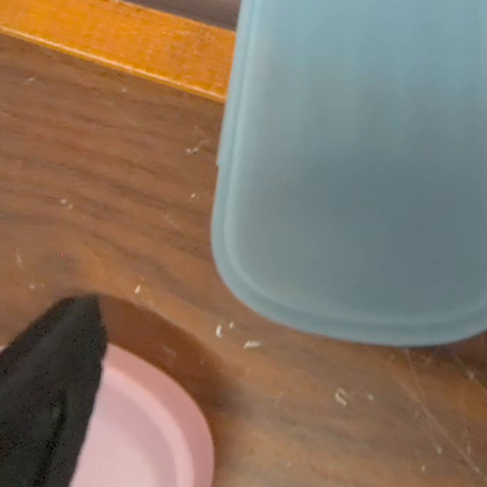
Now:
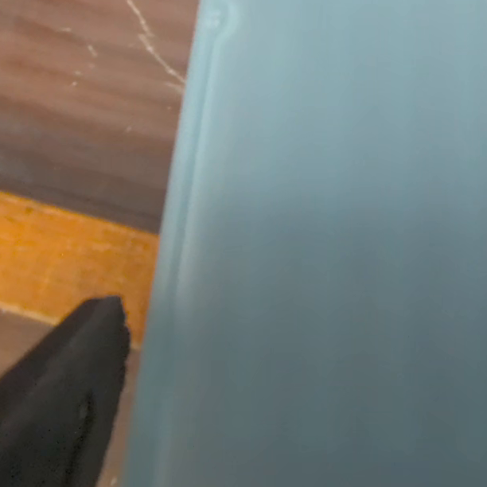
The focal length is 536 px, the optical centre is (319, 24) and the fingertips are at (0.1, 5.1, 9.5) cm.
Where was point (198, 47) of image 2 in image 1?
out of view
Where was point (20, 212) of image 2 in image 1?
[133, 11]
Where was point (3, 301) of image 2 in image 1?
[123, 62]
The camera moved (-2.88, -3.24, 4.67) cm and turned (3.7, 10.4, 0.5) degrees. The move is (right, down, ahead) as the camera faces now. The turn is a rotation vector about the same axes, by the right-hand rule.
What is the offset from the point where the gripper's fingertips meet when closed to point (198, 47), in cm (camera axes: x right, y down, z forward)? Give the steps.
Match in image 1: out of view, so can't triangulate
Depth by eye: about 11.5 cm
Right of the camera = (x - centre x) * depth / focal length = (198 - 319) * 11.5 / 536 = -2.6 cm
Down from the camera = (y - centre y) * depth / focal length = (47 - 24) * 11.5 / 536 = 0.5 cm
Offset = (right, down, depth) - fingertips = (-2.6, 0.5, 11.5) - (0.1, 5.1, 9.5) = (-2.7, -4.6, 2.0) cm
Between the fingers? no
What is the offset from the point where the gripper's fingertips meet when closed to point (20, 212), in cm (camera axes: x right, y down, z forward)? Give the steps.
Match in image 1: (133, 11)
Lens distortion: small
Without the rotation = (133, 11) rotated by (-3.7, -10.4, -0.5) degrees = (15, 48)
Disparity in y = 48 - 212 = -164 px
Pixels from centre = 48 - 24 = 24 px
Depth = (focal length * move down - pixels from centre * move ahead) / disparity = (536 * (-3.24) - 24 * 4.67) / (-164) = (-1736.64 - 112.08) / (-164) = -1848.72 / (-164) = 11.3 cm
Right of the camera: about -6.4 cm
Down from the camera: about 3.7 cm
Offset = (right, down, depth) - fingertips = (-6.4, 3.7, 11.3) - (0.1, 5.1, 9.5) = (-6.5, -1.4, 1.8) cm
Between the fingers? no
